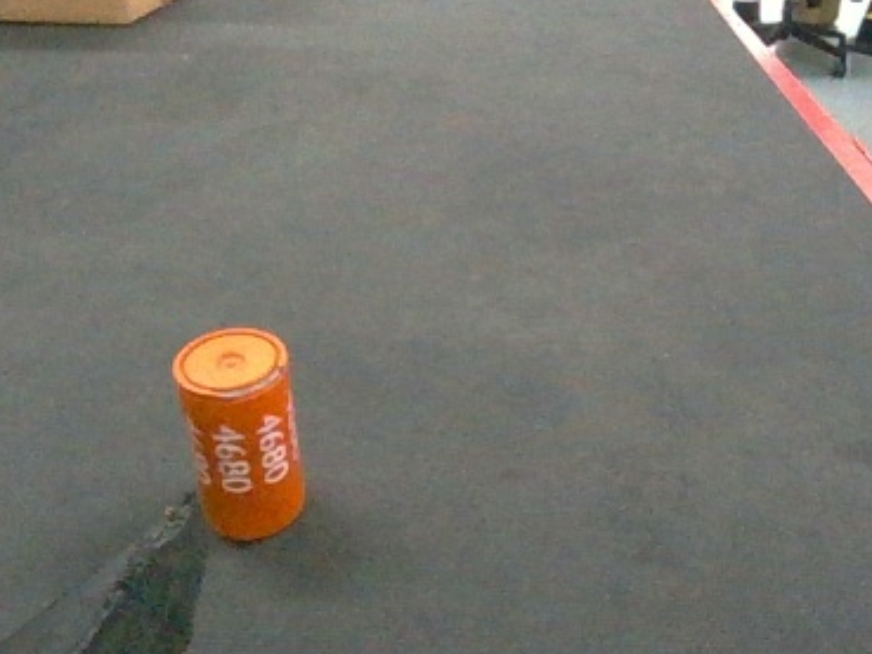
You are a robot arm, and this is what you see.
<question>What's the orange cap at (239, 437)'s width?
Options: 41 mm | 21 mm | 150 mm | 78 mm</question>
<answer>41 mm</answer>
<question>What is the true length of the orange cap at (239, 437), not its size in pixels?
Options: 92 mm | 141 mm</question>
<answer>92 mm</answer>
